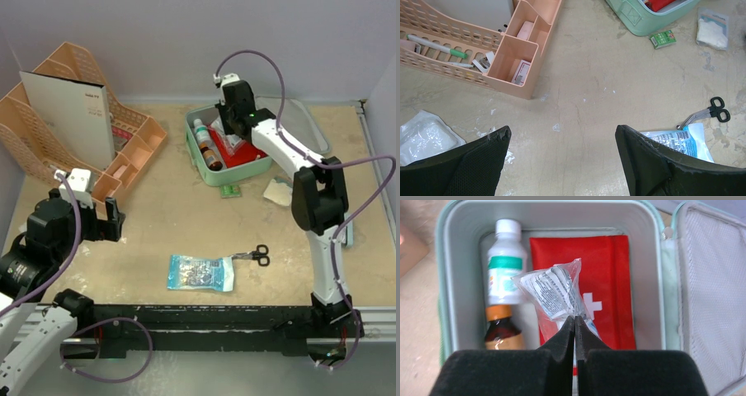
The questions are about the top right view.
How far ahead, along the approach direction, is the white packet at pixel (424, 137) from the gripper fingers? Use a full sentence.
In the gripper's forward direction, the gap from the tips to the white packet at pixel (424, 137) measures 82 mm.

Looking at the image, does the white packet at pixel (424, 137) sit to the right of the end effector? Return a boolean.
False

